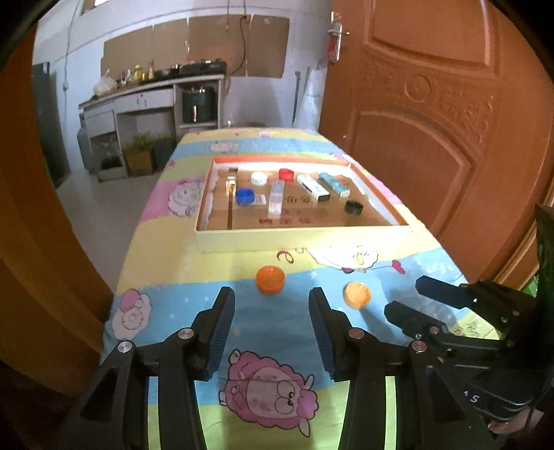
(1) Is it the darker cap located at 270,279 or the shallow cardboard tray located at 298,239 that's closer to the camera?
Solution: The darker cap
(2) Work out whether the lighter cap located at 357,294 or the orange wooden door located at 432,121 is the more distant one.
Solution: The orange wooden door
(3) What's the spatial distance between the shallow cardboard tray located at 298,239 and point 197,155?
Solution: 15.2 inches
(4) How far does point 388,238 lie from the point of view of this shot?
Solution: 11.1 inches
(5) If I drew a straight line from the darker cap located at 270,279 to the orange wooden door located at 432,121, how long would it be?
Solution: 24.5 inches
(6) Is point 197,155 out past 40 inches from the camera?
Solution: No
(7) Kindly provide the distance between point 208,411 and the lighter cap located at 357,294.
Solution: 7.3 inches
